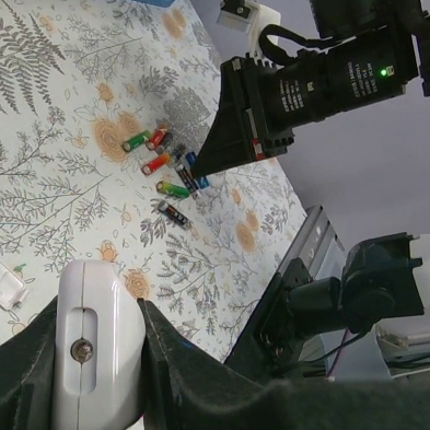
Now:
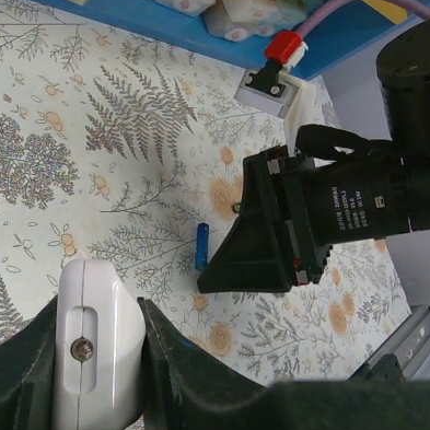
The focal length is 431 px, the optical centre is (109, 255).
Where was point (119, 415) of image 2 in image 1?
moved
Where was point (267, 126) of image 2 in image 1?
[142, 54]
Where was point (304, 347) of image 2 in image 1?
[220, 272]
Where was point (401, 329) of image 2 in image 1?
[301, 233]
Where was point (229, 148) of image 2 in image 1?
[106, 84]
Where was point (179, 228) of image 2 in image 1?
[70, 180]
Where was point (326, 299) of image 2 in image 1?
[231, 220]
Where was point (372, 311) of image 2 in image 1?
[274, 222]
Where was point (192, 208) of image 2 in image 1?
[79, 156]
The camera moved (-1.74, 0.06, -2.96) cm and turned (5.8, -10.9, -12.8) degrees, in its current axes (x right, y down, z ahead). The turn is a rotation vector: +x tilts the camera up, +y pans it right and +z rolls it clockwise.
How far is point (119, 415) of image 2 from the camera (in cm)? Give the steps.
Match in image 1: it moved, so can't triangulate
Depth ≈ 9.2 cm
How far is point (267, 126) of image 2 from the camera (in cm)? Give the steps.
Match in image 1: (142, 54)
Lens distortion: small
With the camera's turn undone = (142, 54) rotated by (-5.8, 10.9, 12.8) degrees = (263, 119)
Disparity in y = 119 - 126 = -7 px, too small to triangulate
Depth ≈ 52.4 cm
